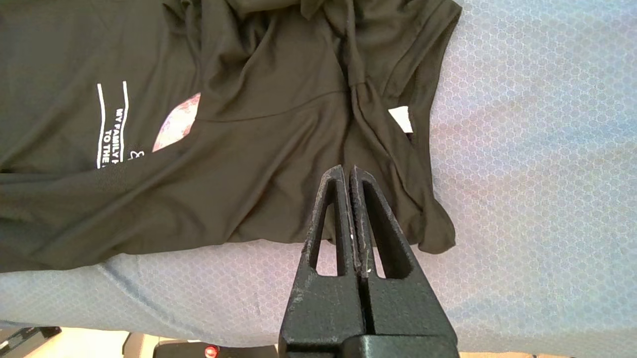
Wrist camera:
- the white neck tag at x=400, y=118 depth value (millimeters): 274
- the garment at x=249, y=174 depth (from camera) (millimeters): 290
- estimated depth of the surface at x=31, y=25 (millimeters): 328
- range to the surface at x=118, y=125 (millimeters): 316
- Euclidean the white neck tag at x=400, y=118–the garment at x=249, y=174 (millimeters): 142
- depth to the surface at x=64, y=46 (millimeters): 322
